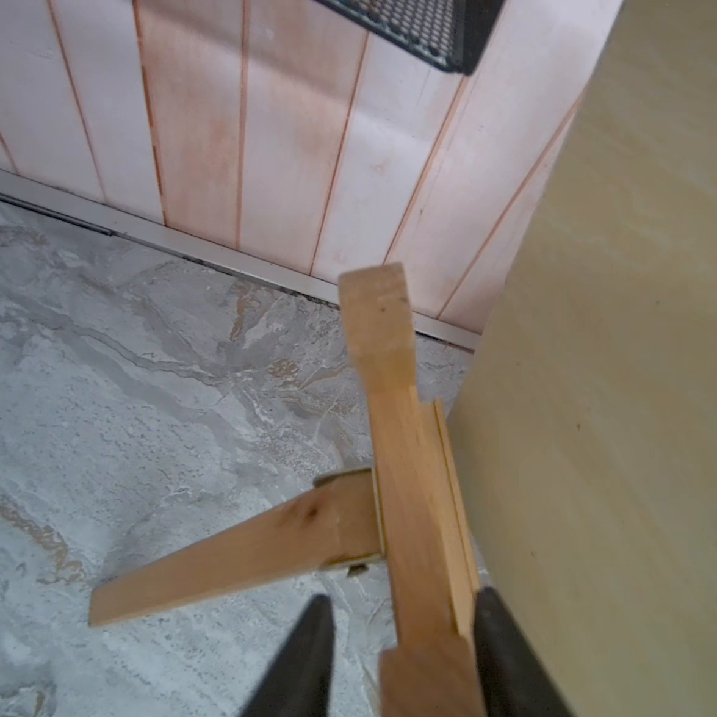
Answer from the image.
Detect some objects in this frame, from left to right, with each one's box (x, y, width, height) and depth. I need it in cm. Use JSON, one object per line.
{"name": "plywood panel", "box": [51, 0, 112, 223], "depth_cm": 24.8}
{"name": "plywood panel", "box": [135, 0, 108, 246], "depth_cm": 25.0}
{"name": "plywood panel", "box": [239, 0, 127, 272], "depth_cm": 25.0}
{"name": "plywood panel", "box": [310, 37, 152, 245], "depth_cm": 26.9}
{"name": "plywood panel", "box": [387, 0, 233, 316], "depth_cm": 24.2}
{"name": "plywood panel", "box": [438, 99, 142, 234], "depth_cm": 42.0}

